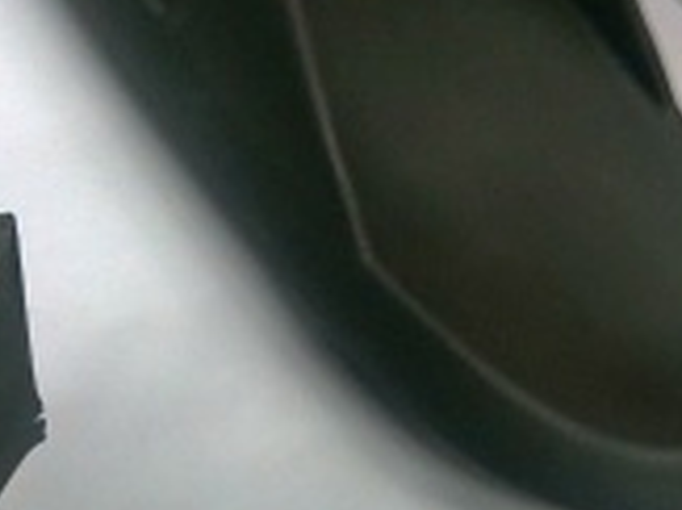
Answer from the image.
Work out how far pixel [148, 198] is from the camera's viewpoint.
7.3 inches
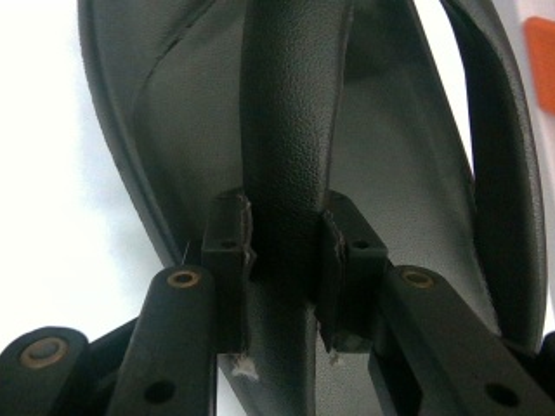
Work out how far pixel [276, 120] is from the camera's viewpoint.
3.5 inches
